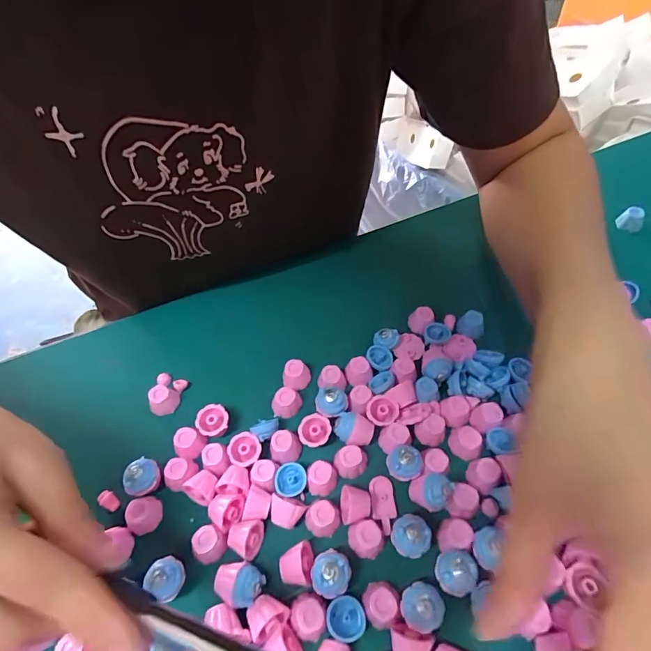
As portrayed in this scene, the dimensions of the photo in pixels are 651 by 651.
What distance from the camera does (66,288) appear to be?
1.393 m

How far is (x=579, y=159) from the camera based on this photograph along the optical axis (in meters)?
0.267

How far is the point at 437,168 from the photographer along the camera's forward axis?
0.858 meters

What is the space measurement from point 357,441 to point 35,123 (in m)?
0.236

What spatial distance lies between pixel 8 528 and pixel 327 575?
5.51 inches

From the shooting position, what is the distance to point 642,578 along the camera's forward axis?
0.122 meters

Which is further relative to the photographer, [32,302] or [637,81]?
[32,302]

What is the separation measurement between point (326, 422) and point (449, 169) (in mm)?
774

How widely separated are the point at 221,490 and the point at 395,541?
0.105m

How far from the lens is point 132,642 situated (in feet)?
0.455

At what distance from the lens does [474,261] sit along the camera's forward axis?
0.341 metres

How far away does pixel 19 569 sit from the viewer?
0.460 ft

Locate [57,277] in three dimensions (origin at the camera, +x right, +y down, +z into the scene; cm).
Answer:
(-92.0, -16.4, 138.8)

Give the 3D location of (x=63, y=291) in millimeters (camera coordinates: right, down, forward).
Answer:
(-902, -117, 1394)

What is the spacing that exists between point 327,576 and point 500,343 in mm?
199

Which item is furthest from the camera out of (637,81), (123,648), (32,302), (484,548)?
(32,302)

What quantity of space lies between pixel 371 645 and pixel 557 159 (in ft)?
1.024

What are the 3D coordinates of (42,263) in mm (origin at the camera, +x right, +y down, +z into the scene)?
(-972, -214, 1387)

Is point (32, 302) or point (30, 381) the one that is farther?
point (32, 302)

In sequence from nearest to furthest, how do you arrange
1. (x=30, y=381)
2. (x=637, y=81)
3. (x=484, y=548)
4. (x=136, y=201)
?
1. (x=484, y=548)
2. (x=136, y=201)
3. (x=30, y=381)
4. (x=637, y=81)

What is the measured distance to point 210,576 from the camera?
0.737ft

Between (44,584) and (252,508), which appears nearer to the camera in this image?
(44,584)

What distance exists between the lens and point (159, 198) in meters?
0.237
